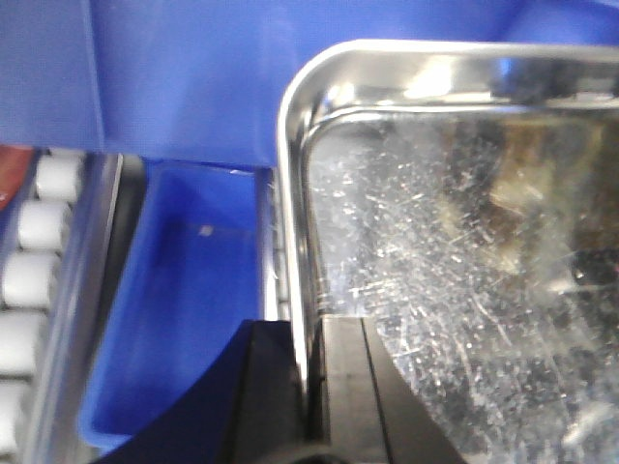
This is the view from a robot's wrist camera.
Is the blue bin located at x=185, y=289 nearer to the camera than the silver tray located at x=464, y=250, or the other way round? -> The silver tray.
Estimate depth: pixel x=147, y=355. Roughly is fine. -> 68 centimetres.
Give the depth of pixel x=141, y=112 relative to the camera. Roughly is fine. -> 29 centimetres.
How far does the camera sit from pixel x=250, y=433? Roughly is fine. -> 8 centimetres.
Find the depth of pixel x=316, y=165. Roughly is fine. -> 18 centimetres.
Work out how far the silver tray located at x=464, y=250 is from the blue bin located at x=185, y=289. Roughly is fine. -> 71 centimetres.
